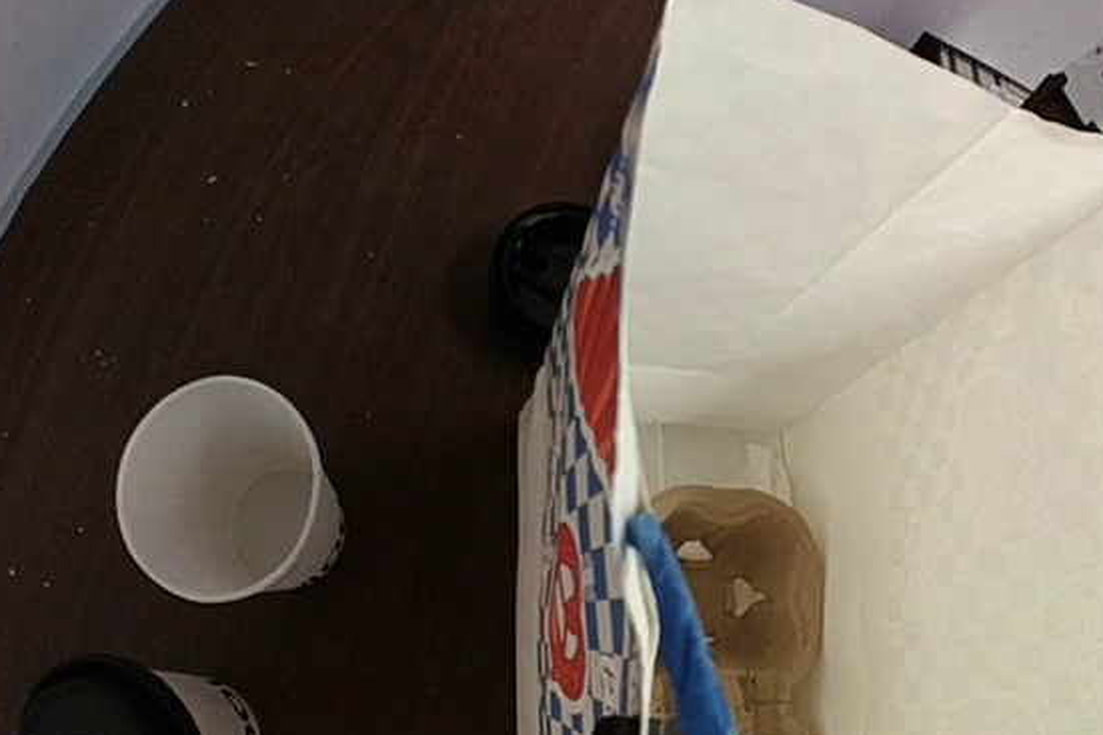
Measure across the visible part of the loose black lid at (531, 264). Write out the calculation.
Real size ≈ 8.2 cm
Endpoints: (508, 339), (550, 203)
Apparent size = √((550 - 508)² + (339 - 203)²) = 142 px
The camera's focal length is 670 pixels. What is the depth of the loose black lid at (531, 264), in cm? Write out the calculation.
Depth = focal length × real size / apparent size = 670 × 8.2 / 142 = 38.7 cm
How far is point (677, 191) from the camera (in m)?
0.180
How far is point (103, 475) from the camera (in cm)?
30.1
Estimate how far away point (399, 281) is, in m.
0.379
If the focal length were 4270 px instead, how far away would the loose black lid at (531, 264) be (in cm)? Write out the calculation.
Depth = focal length × real size / apparent size = 4270 × 8.2 / 142 = 246.6 cm
